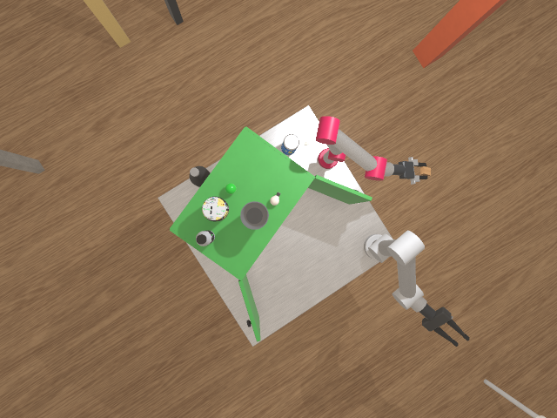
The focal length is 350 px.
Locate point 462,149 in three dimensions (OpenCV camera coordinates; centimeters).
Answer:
(124.4, -40.3, 234.6)

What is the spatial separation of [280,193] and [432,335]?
1726mm

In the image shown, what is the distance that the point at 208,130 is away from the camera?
7.310 ft

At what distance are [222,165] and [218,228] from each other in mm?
219

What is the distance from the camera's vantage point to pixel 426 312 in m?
1.399

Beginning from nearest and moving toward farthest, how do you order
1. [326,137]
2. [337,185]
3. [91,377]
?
[326,137]
[337,185]
[91,377]

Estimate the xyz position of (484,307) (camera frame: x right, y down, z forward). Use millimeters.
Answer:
(1377, 661, 2323)

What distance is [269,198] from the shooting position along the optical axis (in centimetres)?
122.3

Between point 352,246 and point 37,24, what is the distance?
92.26 inches

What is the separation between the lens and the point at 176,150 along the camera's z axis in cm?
221.0

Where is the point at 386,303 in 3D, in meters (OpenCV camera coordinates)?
(0.711, 0.619, 2.277)

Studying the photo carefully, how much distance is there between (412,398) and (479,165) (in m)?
1.612

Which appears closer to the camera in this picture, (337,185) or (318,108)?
(337,185)

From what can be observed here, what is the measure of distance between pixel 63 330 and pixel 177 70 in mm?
1762

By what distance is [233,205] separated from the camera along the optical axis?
1.213 m

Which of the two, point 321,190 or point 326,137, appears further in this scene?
point 321,190

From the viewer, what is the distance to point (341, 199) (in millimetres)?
1492

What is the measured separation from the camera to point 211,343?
2189 millimetres

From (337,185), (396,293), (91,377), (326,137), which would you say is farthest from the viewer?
(91,377)

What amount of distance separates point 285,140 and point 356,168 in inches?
39.70

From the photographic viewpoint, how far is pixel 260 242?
121.6 cm

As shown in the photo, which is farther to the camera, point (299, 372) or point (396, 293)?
point (299, 372)

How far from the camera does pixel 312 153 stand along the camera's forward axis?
153.7cm
